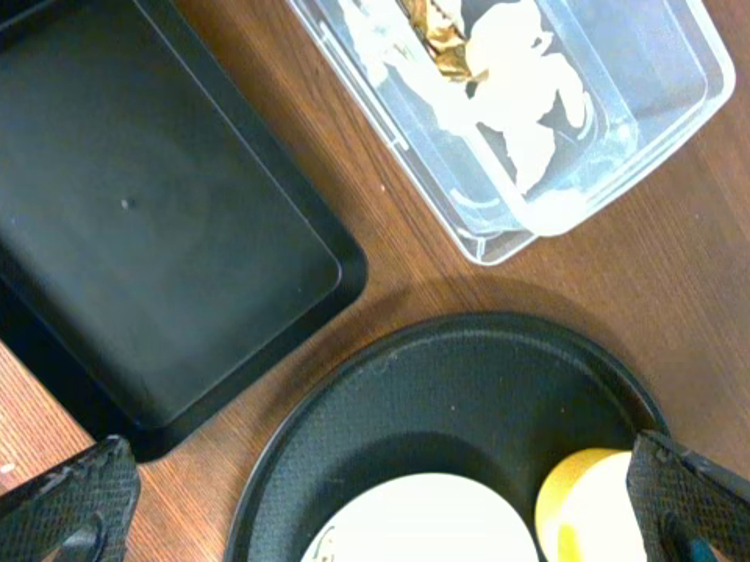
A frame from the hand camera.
How far does the hand need to go straight ahead to be even with the flat black tray seen at column 121, row 234? Answer: approx. 224 millimetres
Is the flat black tray seen at column 121, row 234 to the gripper's left or to its right? Answer: left
